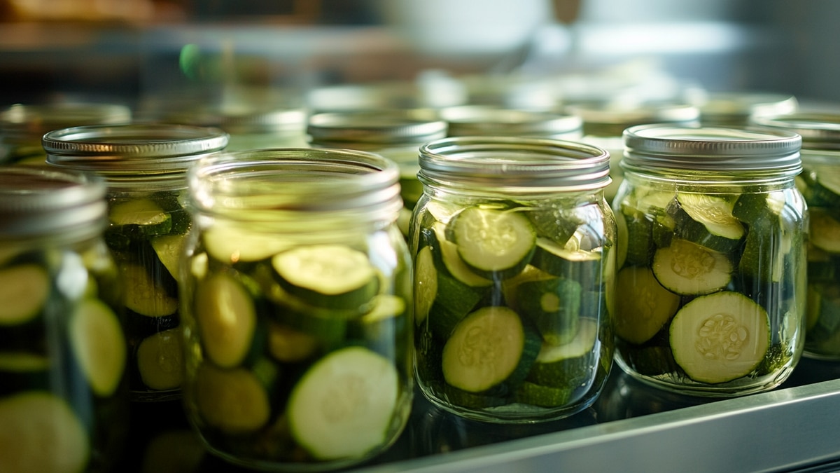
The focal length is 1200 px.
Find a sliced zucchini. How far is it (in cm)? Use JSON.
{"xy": [344, 404], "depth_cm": 47.4}
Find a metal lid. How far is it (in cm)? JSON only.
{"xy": [515, 163], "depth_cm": 50.6}
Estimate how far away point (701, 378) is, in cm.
55.1
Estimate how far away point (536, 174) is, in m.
0.50
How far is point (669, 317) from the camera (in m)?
0.55
